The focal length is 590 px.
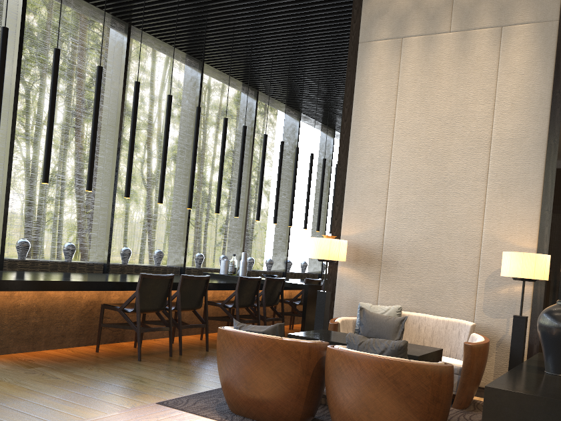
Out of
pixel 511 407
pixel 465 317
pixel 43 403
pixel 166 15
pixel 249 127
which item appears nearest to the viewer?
pixel 511 407

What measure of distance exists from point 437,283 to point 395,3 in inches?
112

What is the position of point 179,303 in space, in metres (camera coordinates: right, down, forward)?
(-1.03, 0.96, 6.03)

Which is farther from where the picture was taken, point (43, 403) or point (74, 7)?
point (74, 7)

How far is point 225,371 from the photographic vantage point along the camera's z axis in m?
3.85

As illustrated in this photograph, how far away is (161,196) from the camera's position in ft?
22.7

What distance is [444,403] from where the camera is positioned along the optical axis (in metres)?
3.31

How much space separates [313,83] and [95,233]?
4.35 meters

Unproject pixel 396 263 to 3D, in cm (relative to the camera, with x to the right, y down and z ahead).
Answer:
(114, 52, 577)

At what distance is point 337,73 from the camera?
30.1 feet

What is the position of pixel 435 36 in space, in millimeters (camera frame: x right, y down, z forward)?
(1501, -1678, 5848)

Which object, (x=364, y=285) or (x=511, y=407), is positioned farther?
(x=364, y=285)

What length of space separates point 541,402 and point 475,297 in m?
2.48

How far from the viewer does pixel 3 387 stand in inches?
163

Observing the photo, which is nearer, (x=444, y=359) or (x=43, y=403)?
(x=43, y=403)

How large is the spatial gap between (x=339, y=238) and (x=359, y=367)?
2.93m

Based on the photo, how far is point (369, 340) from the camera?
11.1 feet

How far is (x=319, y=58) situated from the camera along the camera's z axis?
854 cm

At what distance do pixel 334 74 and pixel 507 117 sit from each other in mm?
4189

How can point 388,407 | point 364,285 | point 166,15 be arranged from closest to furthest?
point 388,407 → point 364,285 → point 166,15

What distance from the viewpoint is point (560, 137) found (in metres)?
5.17

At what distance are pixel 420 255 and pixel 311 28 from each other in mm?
3410

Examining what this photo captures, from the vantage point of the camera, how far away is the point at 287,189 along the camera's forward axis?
11742mm
